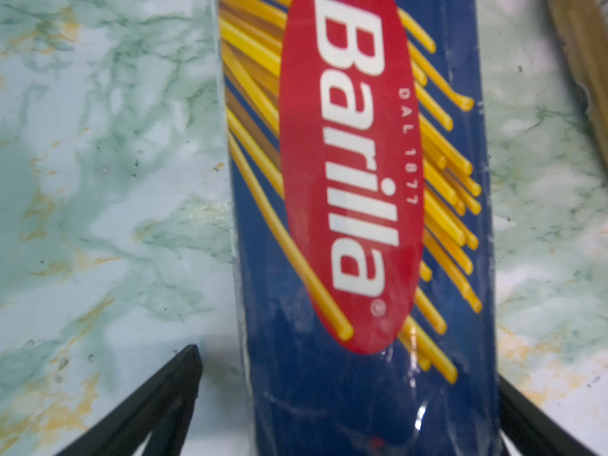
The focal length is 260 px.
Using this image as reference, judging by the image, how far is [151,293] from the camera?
10.4cm

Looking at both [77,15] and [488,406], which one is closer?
[488,406]

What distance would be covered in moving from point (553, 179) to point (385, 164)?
0.275ft

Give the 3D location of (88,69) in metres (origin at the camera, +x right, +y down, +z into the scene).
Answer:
(-0.079, -0.055, 0.098)

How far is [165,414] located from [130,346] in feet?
0.107

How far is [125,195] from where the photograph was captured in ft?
0.332

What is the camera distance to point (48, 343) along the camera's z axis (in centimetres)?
10.8

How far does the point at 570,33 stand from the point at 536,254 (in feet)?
0.246

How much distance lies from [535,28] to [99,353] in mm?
203

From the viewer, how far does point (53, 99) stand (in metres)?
0.100

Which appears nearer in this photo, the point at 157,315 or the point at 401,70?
the point at 401,70

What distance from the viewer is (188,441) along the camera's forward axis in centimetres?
10.8

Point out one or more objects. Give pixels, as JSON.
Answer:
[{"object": "Barilla pack", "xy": [358, 394]}]

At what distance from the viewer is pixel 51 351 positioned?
0.108 metres

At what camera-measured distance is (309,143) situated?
0.195 ft

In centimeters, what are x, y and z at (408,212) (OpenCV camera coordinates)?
(2.5, -0.4, 5.9)

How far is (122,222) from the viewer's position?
102 mm
